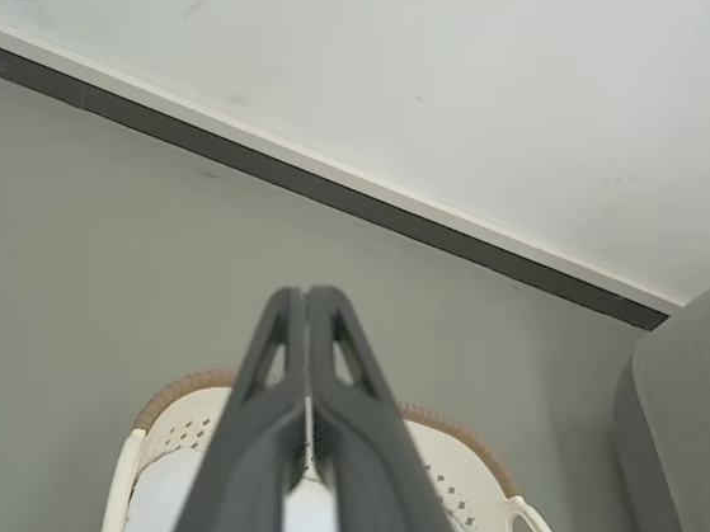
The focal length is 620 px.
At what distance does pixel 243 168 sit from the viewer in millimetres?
824

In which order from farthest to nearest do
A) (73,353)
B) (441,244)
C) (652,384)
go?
1. (441,244)
2. (652,384)
3. (73,353)

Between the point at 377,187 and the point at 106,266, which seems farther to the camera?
the point at 377,187

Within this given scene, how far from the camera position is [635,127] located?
30.53 inches

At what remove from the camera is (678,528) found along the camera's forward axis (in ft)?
1.986

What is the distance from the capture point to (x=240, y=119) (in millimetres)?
777

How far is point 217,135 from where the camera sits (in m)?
0.786

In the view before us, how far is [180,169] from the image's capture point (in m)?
0.778

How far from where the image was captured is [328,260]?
792 mm

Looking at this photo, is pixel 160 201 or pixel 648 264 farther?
pixel 648 264

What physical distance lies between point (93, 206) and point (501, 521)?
518 millimetres

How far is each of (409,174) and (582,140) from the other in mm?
214

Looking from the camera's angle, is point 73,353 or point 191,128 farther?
point 191,128

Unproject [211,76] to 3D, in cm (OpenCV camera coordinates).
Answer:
(-17.5, -23.1, 73.9)

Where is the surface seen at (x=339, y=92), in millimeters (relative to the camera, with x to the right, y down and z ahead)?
(-19, -211, 752)

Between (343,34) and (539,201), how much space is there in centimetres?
34.6

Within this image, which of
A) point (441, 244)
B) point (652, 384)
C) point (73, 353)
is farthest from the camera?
point (441, 244)

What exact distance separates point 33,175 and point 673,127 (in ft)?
2.463

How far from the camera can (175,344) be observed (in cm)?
61.0

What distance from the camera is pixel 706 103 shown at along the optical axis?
75.1 centimetres

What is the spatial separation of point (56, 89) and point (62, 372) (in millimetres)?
399

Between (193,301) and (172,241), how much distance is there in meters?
0.086

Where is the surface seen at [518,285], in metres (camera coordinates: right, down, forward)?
(0.238, 0.028, 0.940)
